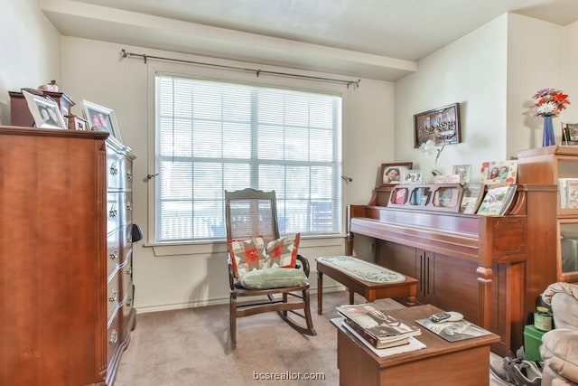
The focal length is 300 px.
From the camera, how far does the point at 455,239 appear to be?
214 cm

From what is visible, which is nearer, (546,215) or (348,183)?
(546,215)

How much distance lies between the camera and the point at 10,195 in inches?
57.9

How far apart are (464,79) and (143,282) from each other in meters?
3.53

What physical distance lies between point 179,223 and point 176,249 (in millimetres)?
242

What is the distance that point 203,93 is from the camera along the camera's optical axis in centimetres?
302

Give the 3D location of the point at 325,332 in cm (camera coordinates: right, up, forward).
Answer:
(29, -110, 241)

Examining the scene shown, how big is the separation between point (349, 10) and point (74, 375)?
299 cm

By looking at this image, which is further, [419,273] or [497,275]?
[419,273]

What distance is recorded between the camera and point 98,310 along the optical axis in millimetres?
1601

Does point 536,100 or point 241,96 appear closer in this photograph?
point 536,100

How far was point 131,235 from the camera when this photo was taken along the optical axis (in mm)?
2414

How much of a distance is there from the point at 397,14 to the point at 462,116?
1088mm

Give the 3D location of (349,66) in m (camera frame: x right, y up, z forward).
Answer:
(0.65, 1.36, 3.27)

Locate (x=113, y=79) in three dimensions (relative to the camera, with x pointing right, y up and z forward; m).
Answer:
(-1.60, 1.03, 2.76)

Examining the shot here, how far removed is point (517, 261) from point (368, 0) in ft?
7.01

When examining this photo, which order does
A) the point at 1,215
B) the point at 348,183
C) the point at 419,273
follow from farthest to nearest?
the point at 348,183 → the point at 419,273 → the point at 1,215

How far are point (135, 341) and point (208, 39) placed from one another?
2.54 meters

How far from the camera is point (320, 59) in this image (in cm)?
309

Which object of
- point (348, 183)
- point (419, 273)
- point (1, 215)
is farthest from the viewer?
point (348, 183)

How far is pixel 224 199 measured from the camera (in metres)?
3.04

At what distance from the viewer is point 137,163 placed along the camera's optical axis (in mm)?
2836

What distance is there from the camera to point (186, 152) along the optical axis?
9.78 feet
